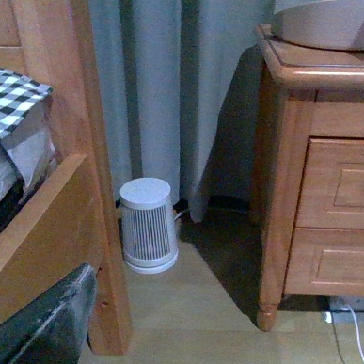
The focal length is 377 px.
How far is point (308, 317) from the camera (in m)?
0.748
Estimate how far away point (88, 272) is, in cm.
9.8
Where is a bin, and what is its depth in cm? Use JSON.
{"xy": [147, 225], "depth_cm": 82.7}
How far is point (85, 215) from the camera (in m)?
0.460
